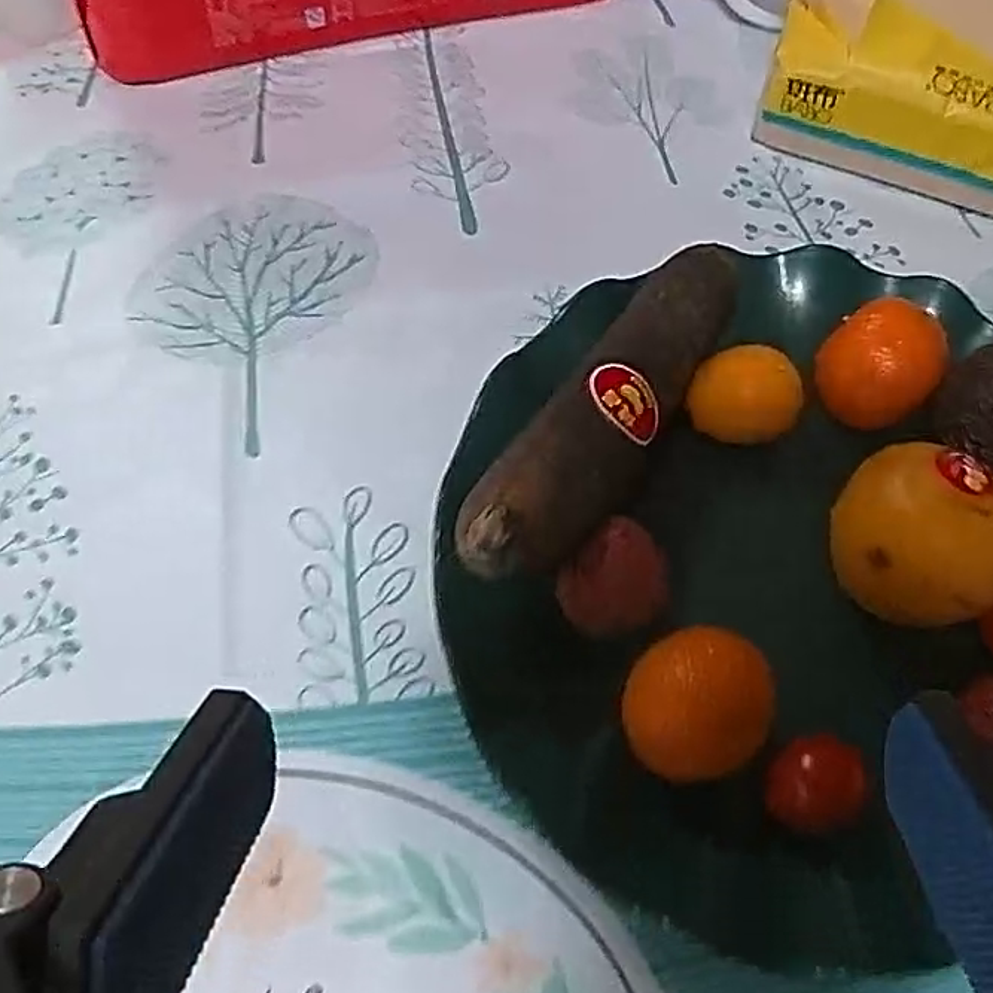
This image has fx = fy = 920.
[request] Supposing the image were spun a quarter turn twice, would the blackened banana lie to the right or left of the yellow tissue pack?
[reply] right
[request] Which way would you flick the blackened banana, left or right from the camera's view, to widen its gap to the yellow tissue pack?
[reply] left
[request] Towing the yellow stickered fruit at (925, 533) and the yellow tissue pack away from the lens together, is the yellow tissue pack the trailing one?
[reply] no
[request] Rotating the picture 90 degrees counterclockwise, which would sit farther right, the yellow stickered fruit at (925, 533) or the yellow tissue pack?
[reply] the yellow stickered fruit
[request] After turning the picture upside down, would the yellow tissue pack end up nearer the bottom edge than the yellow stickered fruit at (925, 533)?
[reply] yes
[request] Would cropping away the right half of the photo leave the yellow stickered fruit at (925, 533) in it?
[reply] no
